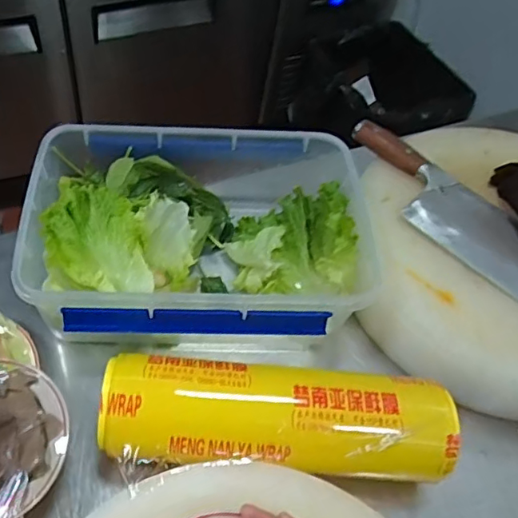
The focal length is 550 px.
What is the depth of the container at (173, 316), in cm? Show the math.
Opposite edges: (15, 241), (378, 255)
Physical size ≈ 42.1 cm
Size in the image = √((378 - 15)² + (255 - 241)²) = 363 px
Distance = focal length × physical size / size in the image = 550 × 42.1 / 363 = 63.8 cm
